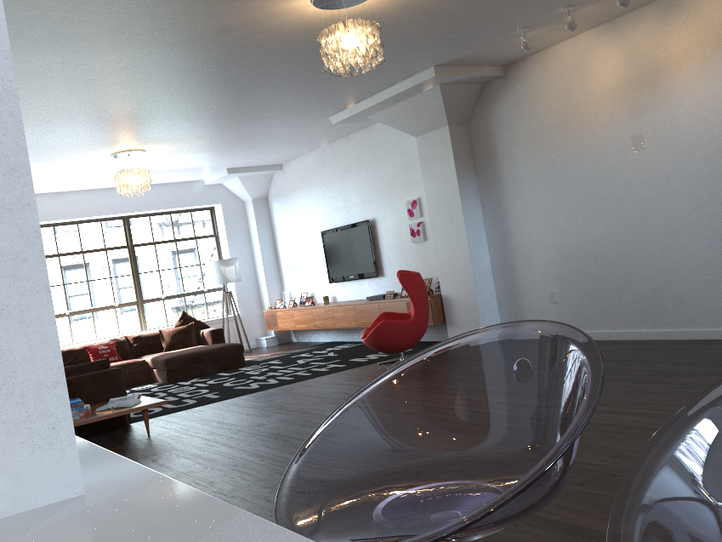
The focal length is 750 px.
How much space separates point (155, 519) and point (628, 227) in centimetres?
686

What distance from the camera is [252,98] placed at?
301 inches

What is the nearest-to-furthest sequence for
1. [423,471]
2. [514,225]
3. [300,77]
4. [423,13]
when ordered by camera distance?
[423,471]
[423,13]
[300,77]
[514,225]

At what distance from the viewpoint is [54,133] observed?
7.68m

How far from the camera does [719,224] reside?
6.48 meters

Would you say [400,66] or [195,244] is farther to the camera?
[195,244]

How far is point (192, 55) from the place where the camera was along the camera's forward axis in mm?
5930

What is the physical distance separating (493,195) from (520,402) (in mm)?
7564

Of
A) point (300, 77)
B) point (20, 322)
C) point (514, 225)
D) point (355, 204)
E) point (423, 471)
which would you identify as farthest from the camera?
point (355, 204)

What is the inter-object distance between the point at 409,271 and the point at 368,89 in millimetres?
2036

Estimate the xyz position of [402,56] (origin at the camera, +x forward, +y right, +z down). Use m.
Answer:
(7.05, 0.39, -2.00)

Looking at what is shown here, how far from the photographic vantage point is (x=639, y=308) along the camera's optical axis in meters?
7.24

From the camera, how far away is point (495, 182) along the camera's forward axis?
28.1 feet

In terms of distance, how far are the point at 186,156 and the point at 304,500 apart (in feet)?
31.5

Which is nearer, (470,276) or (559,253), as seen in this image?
(559,253)

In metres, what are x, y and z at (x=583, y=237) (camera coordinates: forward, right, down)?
(7.66, 2.24, -0.33)

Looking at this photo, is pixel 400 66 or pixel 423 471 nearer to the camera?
pixel 423 471

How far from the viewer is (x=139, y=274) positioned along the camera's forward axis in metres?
12.4

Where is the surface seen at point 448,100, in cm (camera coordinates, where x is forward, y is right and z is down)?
(834, 96, -187)

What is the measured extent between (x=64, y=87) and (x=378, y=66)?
2.89 metres

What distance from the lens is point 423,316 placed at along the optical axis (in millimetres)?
8060

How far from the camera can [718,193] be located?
254 inches

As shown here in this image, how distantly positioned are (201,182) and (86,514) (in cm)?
1206
